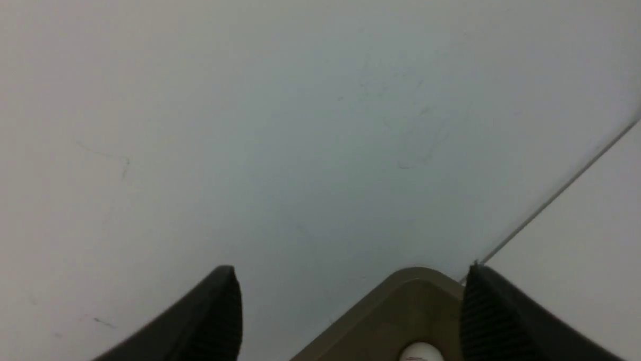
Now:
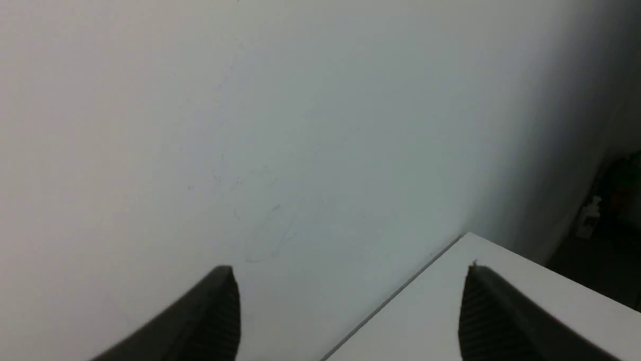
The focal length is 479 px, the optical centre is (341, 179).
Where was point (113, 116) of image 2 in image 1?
[255, 33]
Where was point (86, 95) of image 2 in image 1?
[228, 15]
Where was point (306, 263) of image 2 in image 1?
[458, 170]
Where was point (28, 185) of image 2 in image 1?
[196, 112]
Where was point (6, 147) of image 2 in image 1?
[170, 77]
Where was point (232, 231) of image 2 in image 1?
[382, 141]
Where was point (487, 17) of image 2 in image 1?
out of view
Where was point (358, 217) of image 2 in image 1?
[510, 115]
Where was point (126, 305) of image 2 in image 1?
[297, 220]
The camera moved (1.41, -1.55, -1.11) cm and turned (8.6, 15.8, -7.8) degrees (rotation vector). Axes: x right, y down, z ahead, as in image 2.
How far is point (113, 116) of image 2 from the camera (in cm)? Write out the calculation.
Match in image 1: (255, 33)
Lens distortion: small
Corrected for the turn = (255, 33) rotated by (-8.6, -15.8, 7.8) degrees = (132, 80)
Shift in y = 80 - 116 = -36 px
Pixels from centre = 80 - 179 = -99 px
Depth = (focal length · move down - pixels from centre · move ahead) / shift = (479 · (-1.55) - (-99) · (-1.11)) / (-36) = (-742.45 - 109.89) / (-36) = -852.34 / (-36) = 23.7 cm
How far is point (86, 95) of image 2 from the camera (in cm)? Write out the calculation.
Match in image 1: (228, 15)
Lens distortion: small
Corrected for the turn = (228, 15) rotated by (-8.6, -15.8, 7.8) degrees = (105, 56)
Shift in y = 56 - 95 = -39 px
Pixels from centre = 56 - 179 = -123 px
Depth = (focal length · move down - pixels from centre · move ahead) / shift = (479 · (-1.55) - (-123) · (-1.11)) / (-39) = (-742.45 - 136.53) / (-39) = -878.98 / (-39) = 22.5 cm
